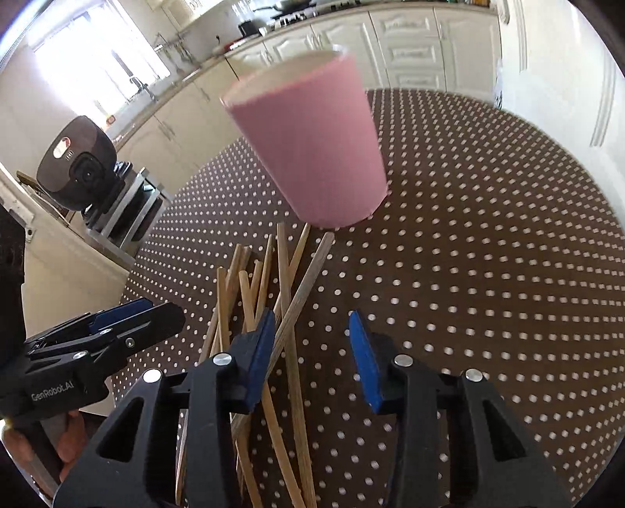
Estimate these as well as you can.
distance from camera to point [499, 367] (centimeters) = 9
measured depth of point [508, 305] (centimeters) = 10
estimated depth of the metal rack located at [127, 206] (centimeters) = 65
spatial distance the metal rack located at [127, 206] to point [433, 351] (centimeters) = 91
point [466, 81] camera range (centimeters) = 101
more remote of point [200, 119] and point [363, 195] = point [200, 119]
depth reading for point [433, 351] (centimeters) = 11
